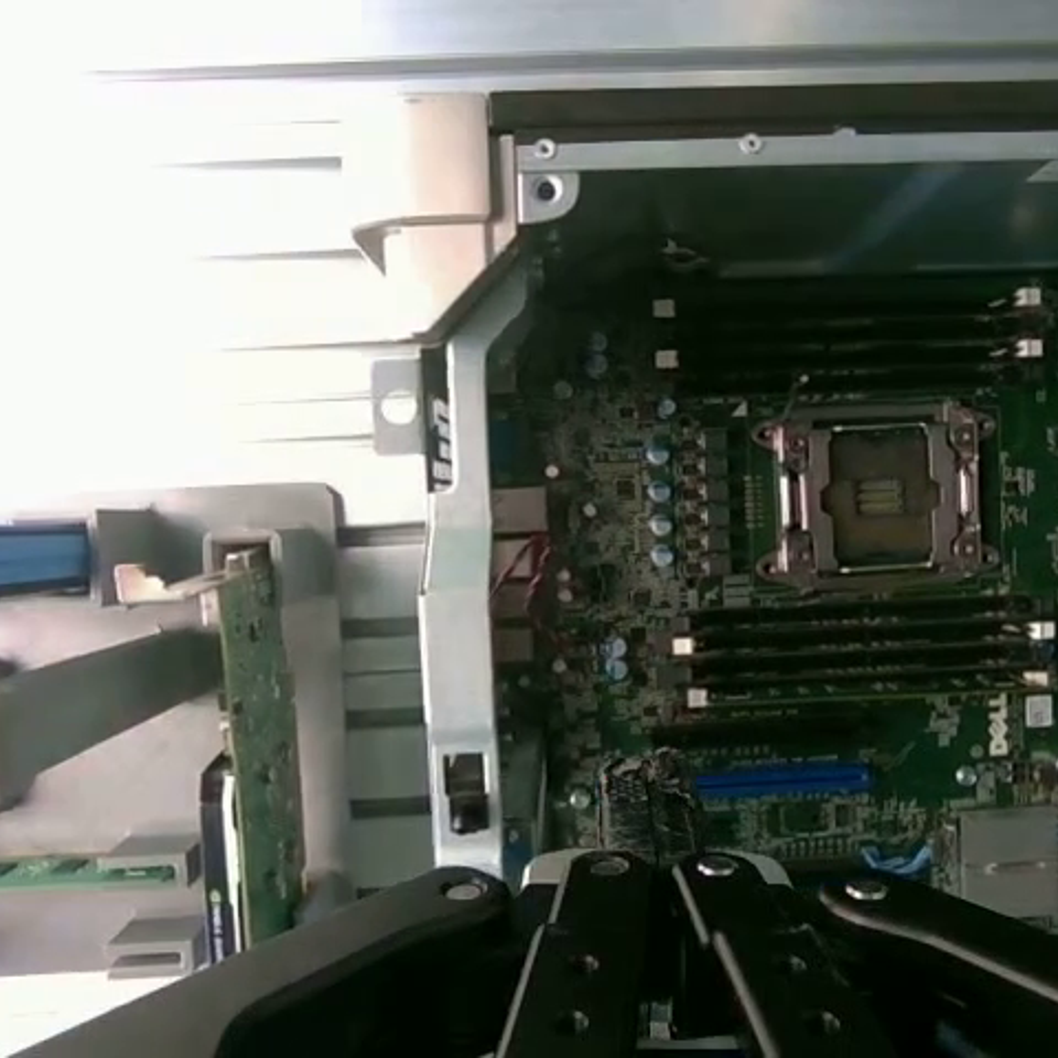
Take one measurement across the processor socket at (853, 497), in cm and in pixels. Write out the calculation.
Actual size ≈ 8.4 cm
Edge pixels: (779, 500), (977, 493)
Apparent size = √((977 - 779)² + (500 - 493)²) = 198 px
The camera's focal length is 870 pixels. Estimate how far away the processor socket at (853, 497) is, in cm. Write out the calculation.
Distance from the camera = focal length · actual size / apparent size = 870 · 8.4 / 198 = 36.9 cm
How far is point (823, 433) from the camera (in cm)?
35.5
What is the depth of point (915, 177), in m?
0.253
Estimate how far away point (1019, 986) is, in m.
0.084
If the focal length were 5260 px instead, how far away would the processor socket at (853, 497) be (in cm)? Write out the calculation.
Distance from the camera = focal length · actual size / apparent size = 5260 · 8.4 / 198 = 223.2 cm
